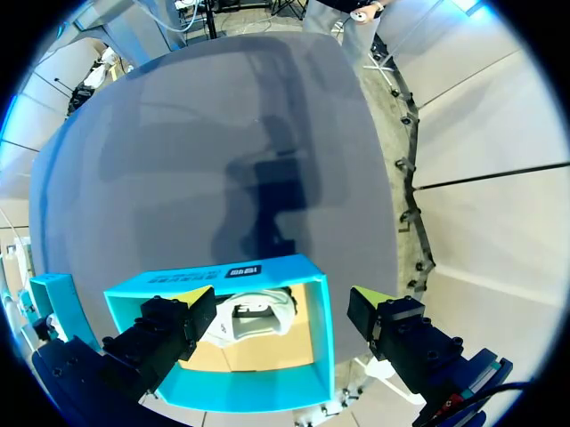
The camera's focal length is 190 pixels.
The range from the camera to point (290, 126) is 367 mm.
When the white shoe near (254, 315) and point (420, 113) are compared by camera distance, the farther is point (420, 113).
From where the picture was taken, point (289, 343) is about 359 mm away.
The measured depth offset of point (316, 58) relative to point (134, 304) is 110 mm.
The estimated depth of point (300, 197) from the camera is 368 mm.
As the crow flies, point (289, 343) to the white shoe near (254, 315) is 136 mm.
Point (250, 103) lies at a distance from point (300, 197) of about 238 mm.
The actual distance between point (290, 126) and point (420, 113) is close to 1564 mm.
